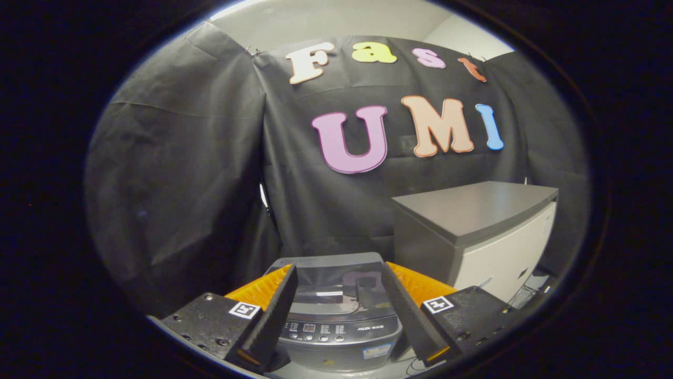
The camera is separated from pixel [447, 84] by 50cm.
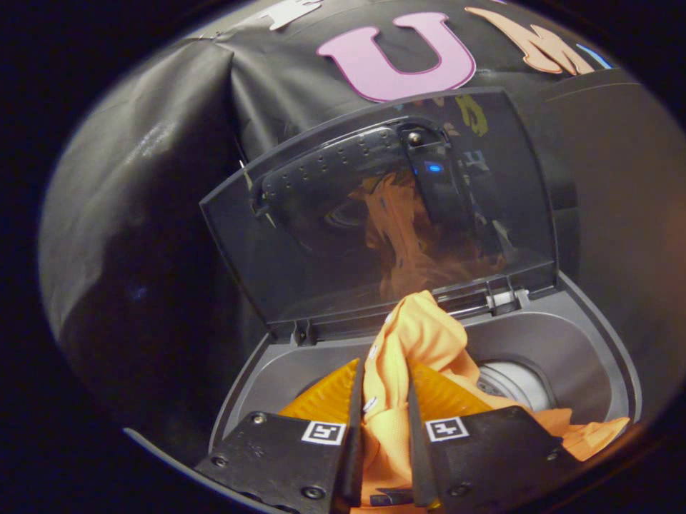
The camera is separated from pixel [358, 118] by 16cm.
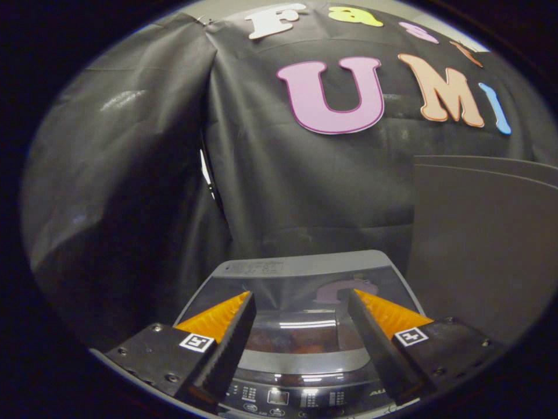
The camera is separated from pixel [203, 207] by 42cm.
